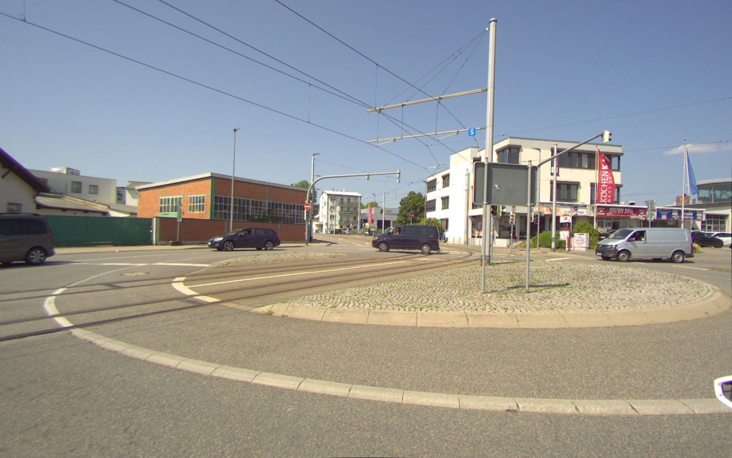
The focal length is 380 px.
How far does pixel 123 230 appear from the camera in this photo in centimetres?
2534

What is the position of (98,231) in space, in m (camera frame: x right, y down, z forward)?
(-17.37, -0.04, 24.11)

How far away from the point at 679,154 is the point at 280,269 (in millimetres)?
31102

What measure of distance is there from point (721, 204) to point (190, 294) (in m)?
60.2

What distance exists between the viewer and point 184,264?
529 inches

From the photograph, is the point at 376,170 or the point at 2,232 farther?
the point at 376,170

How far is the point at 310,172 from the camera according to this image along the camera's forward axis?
1703 inches

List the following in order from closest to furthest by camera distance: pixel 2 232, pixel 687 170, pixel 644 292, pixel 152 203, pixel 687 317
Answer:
1. pixel 687 317
2. pixel 644 292
3. pixel 2 232
4. pixel 687 170
5. pixel 152 203

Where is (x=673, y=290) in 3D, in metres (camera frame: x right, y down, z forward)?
(6.47, 1.19, 7.97)

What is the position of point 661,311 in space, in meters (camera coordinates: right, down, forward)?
(4.95, 1.29, 6.35)

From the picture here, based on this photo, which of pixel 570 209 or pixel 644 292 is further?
pixel 570 209

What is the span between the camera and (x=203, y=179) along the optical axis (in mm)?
32371

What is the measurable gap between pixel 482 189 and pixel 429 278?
3.01 meters

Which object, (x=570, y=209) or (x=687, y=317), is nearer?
(x=687, y=317)

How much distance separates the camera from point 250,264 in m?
14.2

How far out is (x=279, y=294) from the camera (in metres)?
8.29

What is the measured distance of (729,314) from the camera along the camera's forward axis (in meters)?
6.43

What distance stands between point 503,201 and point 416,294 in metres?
2.70

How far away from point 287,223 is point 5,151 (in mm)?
22356

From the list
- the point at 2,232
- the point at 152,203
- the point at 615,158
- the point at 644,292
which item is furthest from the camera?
the point at 615,158

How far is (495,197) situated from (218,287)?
6736mm

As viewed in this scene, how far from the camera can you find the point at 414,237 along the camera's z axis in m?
26.1

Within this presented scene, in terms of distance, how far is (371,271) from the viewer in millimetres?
13315
